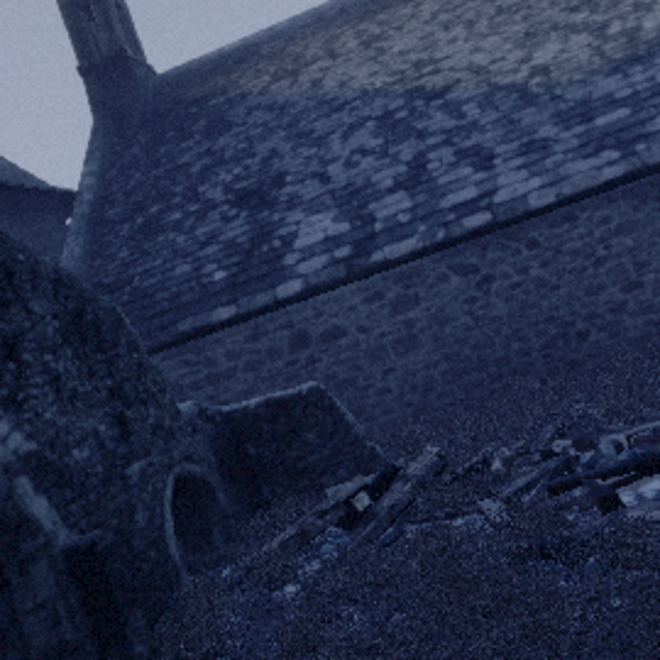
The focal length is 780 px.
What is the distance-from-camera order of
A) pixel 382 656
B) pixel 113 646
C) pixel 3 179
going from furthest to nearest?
pixel 3 179
pixel 113 646
pixel 382 656

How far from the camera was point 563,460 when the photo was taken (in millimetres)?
8419

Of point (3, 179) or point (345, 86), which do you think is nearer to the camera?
point (345, 86)

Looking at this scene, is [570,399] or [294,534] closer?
[294,534]

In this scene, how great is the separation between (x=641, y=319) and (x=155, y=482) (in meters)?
7.60

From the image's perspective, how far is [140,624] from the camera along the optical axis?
648 centimetres

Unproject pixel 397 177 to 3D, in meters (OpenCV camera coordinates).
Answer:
(1.11, -2.61, 13.17)

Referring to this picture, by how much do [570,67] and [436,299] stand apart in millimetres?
4916

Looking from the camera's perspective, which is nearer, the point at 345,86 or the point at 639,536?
the point at 639,536

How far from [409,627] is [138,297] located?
928cm

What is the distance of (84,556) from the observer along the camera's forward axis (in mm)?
6297

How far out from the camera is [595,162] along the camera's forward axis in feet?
38.7

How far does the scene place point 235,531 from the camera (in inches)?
374

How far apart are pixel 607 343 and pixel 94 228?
9.71m

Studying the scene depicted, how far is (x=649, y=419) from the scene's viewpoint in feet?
29.1

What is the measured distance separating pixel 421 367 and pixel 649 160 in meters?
4.48

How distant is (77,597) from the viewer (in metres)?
6.29

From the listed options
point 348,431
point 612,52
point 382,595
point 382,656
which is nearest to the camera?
point 382,656

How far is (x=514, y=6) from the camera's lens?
1529 cm

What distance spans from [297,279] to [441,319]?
233 cm

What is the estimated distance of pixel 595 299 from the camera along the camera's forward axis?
39.0 feet

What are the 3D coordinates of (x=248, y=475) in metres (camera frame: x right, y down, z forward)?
(-1.08, 1.85, 10.15)

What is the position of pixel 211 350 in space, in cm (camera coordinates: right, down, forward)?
(-196, 31, 1269)
